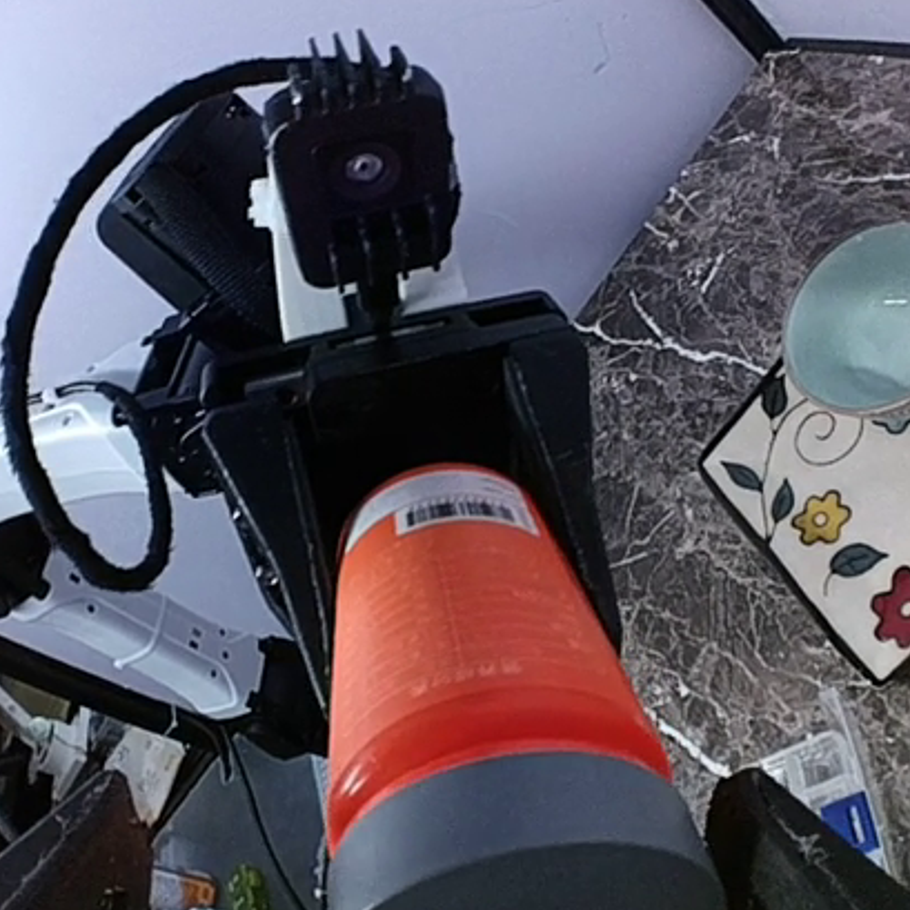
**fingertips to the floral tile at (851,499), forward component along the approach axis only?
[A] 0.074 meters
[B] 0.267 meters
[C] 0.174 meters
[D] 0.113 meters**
[B]

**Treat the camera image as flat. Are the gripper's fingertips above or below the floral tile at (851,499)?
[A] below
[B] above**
[A]

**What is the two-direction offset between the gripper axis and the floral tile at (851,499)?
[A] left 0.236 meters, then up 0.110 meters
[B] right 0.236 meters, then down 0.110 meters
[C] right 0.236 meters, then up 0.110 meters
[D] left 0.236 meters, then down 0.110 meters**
[B]

